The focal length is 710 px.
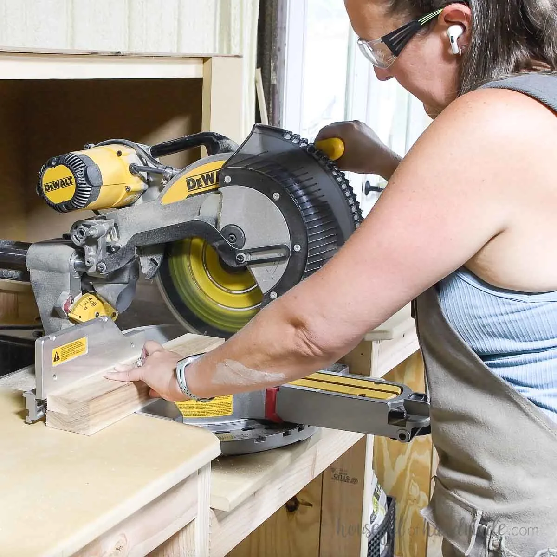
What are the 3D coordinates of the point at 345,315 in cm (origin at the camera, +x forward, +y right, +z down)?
(79, 7, 4)

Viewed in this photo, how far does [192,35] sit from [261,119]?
15.8 inches

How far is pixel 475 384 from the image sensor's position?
86 cm

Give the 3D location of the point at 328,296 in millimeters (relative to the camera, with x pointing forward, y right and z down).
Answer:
(788, 55, 20)

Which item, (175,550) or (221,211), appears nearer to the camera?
(175,550)

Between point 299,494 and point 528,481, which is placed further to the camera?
point 299,494

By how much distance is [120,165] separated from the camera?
43.6 inches

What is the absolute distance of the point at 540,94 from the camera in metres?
0.74

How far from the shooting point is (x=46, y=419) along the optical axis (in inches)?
36.3

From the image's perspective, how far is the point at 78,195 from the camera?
1063 mm

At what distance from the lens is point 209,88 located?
150cm

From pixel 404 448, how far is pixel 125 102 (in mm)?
1452

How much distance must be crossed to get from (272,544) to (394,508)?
62 centimetres

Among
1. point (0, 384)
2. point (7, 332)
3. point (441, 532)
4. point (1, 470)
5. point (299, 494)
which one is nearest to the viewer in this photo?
point (1, 470)

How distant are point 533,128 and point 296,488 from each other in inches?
25.4

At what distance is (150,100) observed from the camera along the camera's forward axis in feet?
5.43

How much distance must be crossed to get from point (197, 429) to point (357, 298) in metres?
0.29

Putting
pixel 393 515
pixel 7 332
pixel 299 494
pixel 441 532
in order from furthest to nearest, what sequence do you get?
pixel 393 515, pixel 299 494, pixel 7 332, pixel 441 532

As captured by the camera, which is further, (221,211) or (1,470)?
(221,211)

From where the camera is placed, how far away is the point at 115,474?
78cm

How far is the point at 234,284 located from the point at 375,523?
111cm

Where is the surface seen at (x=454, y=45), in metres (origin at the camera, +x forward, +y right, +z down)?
(0.84, 0.21, -0.28)

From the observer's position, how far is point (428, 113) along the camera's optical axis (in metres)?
0.99
